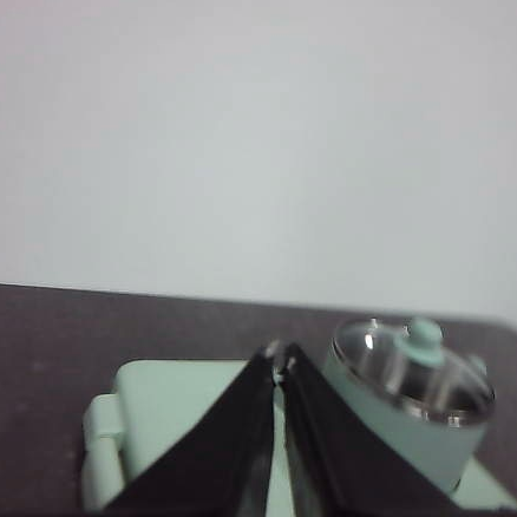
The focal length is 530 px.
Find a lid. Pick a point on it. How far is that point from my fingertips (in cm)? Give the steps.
Where the fingertips would meet: pixel (283, 363), depth ≈ 12.3 cm
Lid: pixel (403, 362), depth ≈ 50.2 cm
Forward = object depth - fingertip depth = 50.2 - 12.3 = 37.9 cm
Right of the fingertips ≈ 11.4 cm
Down from the fingertips ≈ 9.1 cm
Total distance = √(forward² + right² + down²) = √(37.9² + 11.4² + 9.1²) = 40.6 cm
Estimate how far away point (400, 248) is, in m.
1.011
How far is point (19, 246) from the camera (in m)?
0.727
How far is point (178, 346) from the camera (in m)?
0.700
